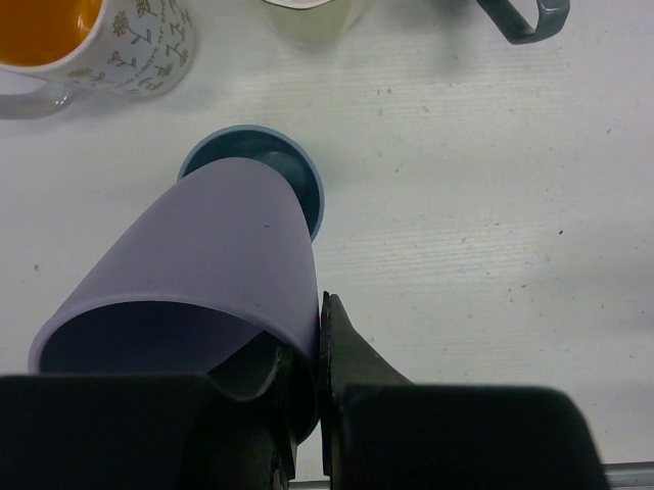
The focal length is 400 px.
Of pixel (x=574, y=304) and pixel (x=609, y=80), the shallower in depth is pixel (x=609, y=80).
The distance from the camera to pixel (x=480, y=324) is 34 cm.
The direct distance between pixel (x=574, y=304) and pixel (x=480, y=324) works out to 8 cm.
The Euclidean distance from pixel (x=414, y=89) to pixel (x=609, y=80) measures 14 cm.
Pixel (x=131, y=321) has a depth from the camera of 14 cm.
